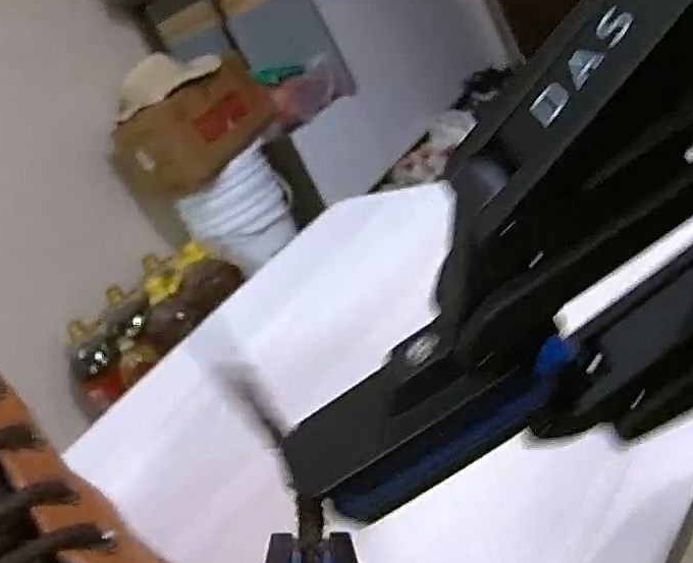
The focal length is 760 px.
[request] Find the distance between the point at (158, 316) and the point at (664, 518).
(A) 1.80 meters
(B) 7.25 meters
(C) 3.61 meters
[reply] A
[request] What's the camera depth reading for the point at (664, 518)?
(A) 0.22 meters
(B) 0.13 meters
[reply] A
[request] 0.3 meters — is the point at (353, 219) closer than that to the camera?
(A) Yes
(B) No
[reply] B
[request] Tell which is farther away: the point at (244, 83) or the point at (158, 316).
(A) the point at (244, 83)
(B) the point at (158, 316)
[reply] A
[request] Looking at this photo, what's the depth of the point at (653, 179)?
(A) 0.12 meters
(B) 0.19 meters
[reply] A
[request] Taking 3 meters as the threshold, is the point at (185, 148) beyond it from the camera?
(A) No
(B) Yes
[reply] A
